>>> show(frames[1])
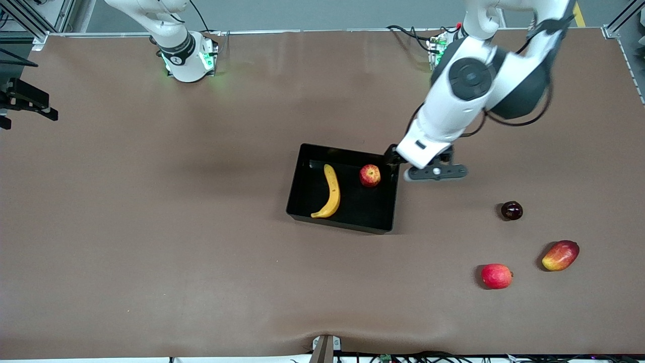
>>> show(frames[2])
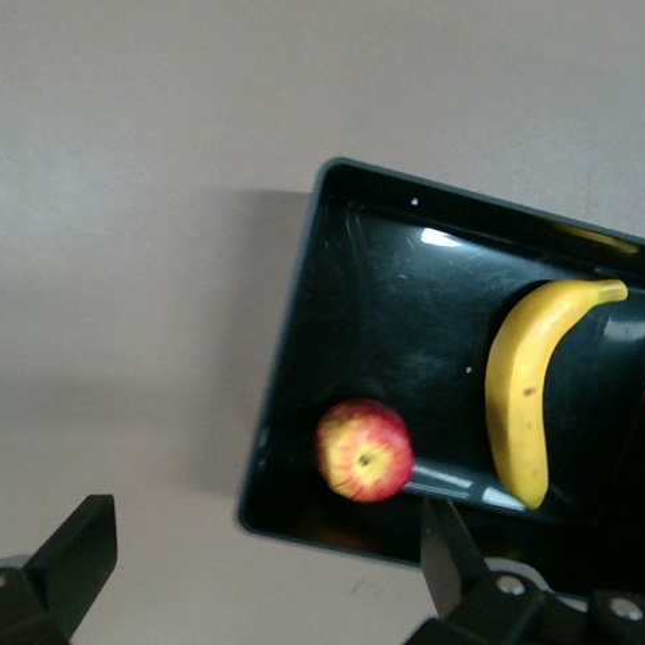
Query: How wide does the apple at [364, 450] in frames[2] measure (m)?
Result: Maybe 0.067 m.
